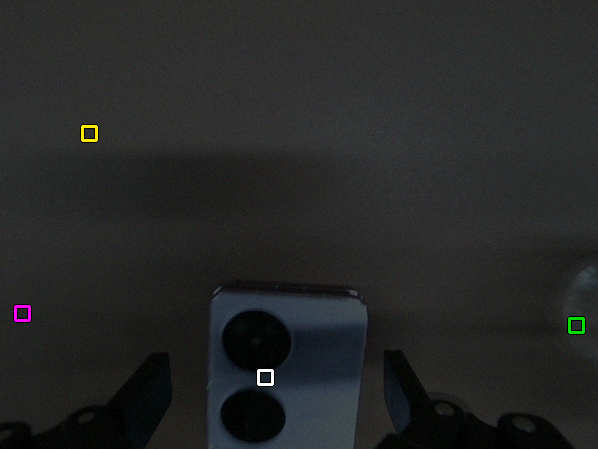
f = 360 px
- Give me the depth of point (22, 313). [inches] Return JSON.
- {"answer_in": 6.9}
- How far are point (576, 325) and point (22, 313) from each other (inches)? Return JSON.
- {"answer_in": 10.7}
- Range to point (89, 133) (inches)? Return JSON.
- {"answer_in": 6.3}
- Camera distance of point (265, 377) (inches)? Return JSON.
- {"answer_in": 6.9}
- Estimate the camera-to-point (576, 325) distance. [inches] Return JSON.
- {"answer_in": 6.9}
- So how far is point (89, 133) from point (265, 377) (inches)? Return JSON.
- {"answer_in": 5.5}
